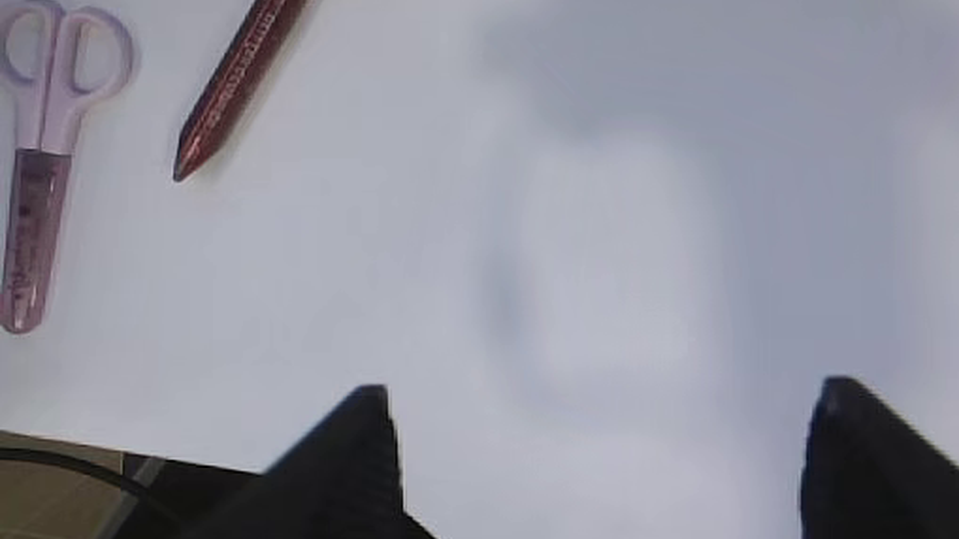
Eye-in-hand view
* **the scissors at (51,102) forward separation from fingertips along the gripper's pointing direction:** 234 millimetres
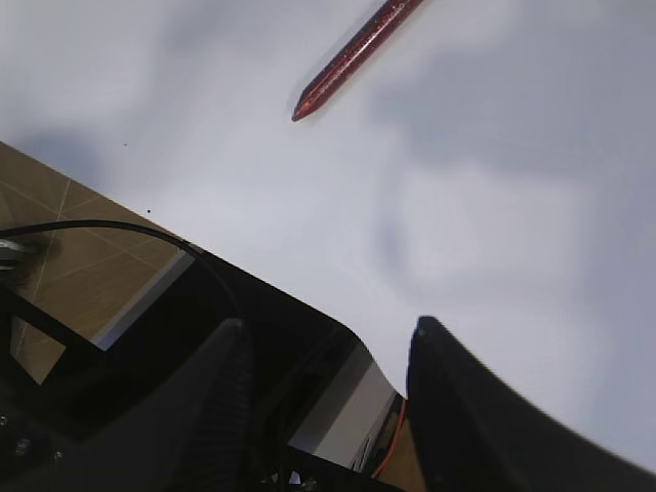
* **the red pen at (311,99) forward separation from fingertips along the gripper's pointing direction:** 202 millimetres
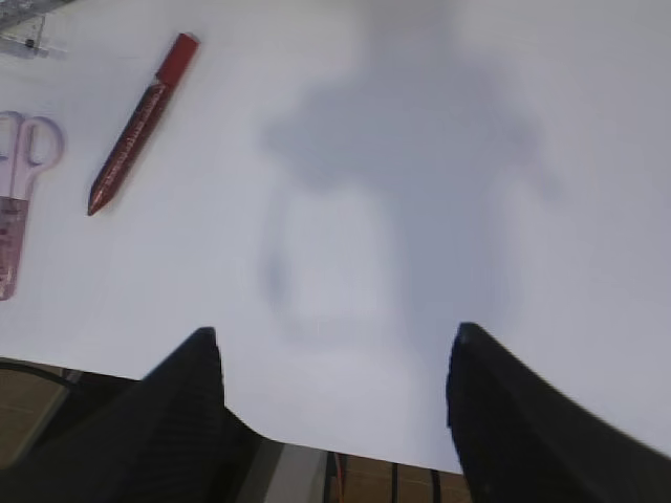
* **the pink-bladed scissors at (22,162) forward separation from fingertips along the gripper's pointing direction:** 229 millimetres
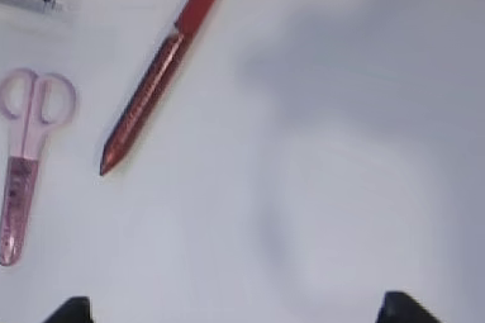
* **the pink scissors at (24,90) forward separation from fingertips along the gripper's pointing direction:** 278 millimetres
